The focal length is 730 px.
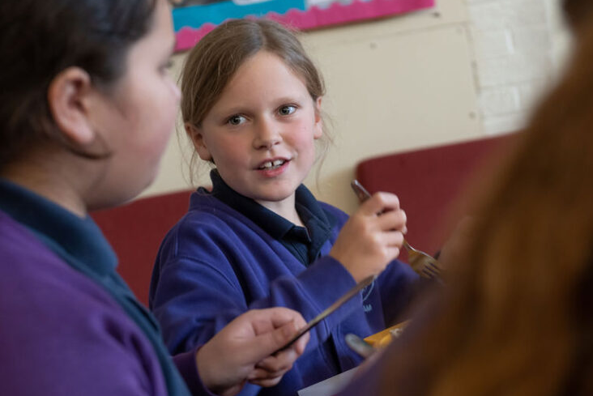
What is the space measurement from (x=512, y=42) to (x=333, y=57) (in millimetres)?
517

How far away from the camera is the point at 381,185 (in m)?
2.02

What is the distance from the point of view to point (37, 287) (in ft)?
1.55

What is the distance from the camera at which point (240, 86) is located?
1062 mm

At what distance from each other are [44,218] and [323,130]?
82 centimetres

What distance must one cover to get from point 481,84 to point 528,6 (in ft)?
0.84

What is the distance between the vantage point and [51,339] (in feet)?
1.49

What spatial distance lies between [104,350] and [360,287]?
332 millimetres

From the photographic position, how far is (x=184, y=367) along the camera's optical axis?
0.76m

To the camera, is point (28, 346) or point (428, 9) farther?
point (428, 9)

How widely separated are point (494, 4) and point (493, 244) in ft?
6.52

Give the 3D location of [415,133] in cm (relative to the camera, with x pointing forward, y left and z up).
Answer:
(213, -34, 19)

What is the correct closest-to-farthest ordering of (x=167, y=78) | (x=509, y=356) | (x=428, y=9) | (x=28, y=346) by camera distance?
(x=509, y=356), (x=28, y=346), (x=167, y=78), (x=428, y=9)

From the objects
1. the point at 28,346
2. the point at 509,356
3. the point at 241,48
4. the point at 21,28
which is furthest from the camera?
the point at 241,48

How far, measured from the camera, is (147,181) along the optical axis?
0.66m

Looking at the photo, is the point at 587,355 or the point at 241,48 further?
the point at 241,48

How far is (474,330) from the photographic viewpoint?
0.29 meters

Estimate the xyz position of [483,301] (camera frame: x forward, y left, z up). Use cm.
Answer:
(28, -7, -4)

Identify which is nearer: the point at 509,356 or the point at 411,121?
the point at 509,356

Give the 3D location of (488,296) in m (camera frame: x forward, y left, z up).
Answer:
(0.28, -0.07, -0.04)

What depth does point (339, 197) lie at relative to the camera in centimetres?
213

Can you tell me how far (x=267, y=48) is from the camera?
3.62 feet

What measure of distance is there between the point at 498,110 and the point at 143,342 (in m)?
1.79
